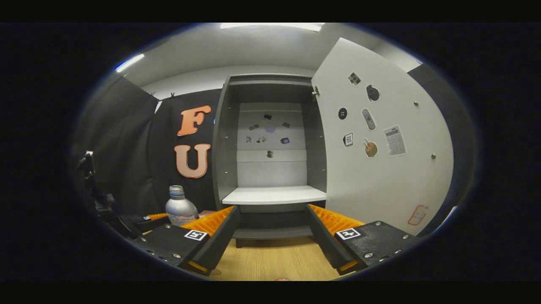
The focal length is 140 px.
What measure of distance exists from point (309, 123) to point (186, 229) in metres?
0.72

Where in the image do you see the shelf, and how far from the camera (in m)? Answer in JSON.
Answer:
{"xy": [274, 195], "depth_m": 0.510}

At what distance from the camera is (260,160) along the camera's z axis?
2.483 feet

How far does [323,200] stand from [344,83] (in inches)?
18.26

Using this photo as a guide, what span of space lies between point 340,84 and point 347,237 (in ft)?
1.39

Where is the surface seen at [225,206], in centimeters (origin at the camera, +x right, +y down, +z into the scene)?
(-16.0, 20.6, 42.5)

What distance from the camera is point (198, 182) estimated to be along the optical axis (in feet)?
2.91

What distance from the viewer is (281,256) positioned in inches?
16.65

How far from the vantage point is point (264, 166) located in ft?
2.47

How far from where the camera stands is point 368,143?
23.3cm

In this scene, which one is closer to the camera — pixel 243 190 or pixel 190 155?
pixel 243 190

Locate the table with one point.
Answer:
[270,264]

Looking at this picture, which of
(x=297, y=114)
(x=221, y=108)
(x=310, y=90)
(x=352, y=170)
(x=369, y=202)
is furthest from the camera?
(x=297, y=114)

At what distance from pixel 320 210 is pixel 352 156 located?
9.35 inches

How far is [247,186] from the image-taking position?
0.74m

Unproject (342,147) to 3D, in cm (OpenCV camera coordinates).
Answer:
(20.3, -2.4, 34.3)

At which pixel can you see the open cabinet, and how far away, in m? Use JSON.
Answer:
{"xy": [270, 147], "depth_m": 0.772}

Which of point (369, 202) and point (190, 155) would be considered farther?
point (190, 155)

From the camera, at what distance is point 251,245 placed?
0.52m

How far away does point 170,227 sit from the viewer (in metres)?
0.07
